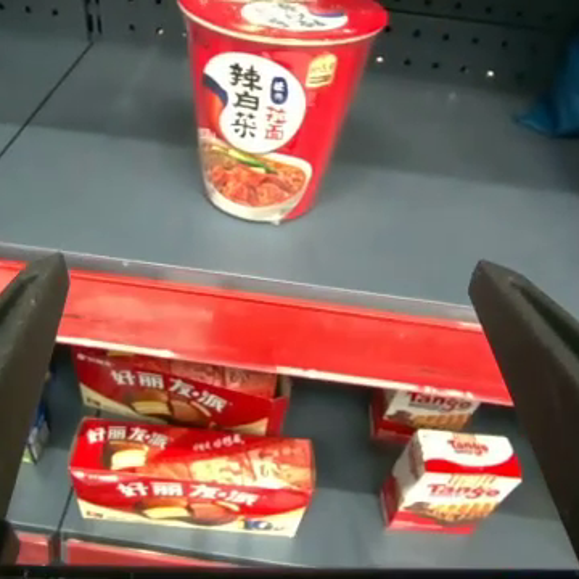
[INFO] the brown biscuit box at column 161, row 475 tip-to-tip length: 0.24m
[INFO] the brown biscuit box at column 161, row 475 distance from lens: 0.52m
